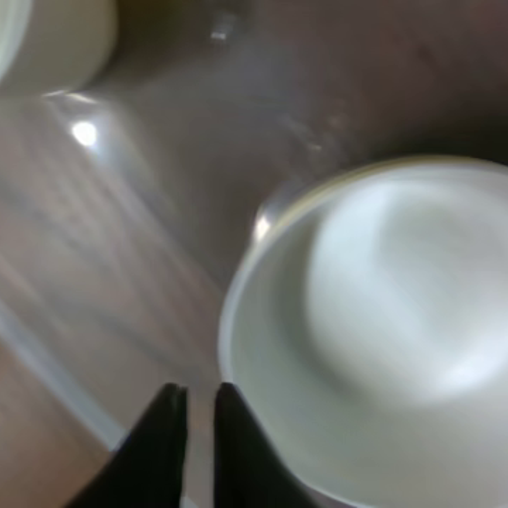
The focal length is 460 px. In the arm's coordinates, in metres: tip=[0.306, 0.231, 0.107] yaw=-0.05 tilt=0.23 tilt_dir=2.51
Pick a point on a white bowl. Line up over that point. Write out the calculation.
White bowl: pixel (476, 428)
Where the gripper would land: (246, 252)
Error right in the picture ~ 0.096 m
Error up in the picture ~ -0.059 m
Picture right, in the arm's axes = (cos(yaw), sin(yaw)) = (cos(-0.05), sin(-0.05)) = (0.999, -0.050)
Picture up, in the arm's axes = (-sin(yaw), cos(yaw)) = (0.050, 0.999)
Move = error right * picture right + error up * picture up = 0.096 * (0.999, -0.050) + (-0.059) * (0.050, 0.999) = (0.093, -0.064) m
Goal = tip + move = (0.306, 0.231) + (0.093, -0.064) = (0.399, 0.167) m
Length of the move = sqrt(0.093**2 + (-0.064)**2) = 0.113 m
Lined up before the move (within 0.02 m)? 0.113 >= 0.02, so no
